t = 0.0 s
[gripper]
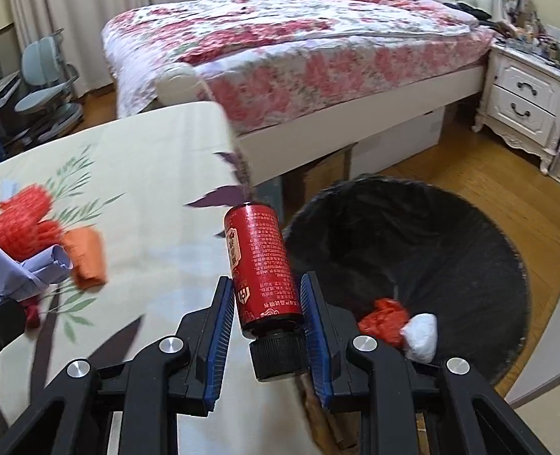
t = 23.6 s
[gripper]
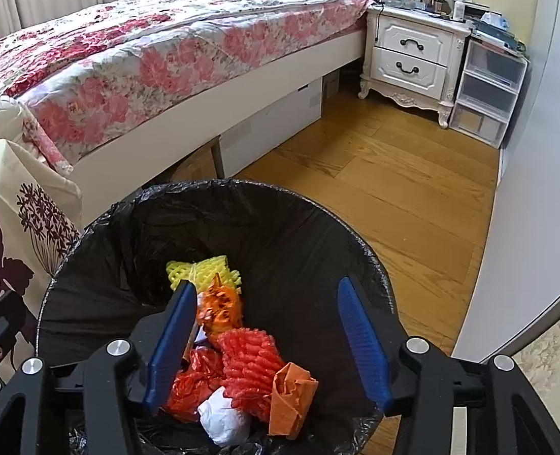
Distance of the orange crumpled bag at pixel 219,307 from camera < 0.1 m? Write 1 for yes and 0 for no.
0
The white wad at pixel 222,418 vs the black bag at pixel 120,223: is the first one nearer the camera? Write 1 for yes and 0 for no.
1
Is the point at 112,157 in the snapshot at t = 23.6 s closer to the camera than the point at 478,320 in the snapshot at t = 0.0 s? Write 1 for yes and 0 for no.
0
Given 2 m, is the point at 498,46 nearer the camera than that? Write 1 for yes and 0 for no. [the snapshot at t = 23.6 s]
1
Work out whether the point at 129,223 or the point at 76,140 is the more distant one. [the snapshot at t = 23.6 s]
the point at 76,140
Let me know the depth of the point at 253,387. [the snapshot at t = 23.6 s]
about 0.181 m
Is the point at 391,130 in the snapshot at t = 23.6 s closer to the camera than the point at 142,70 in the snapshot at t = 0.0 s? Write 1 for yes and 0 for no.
0
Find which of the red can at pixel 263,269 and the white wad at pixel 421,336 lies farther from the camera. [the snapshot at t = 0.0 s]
the white wad
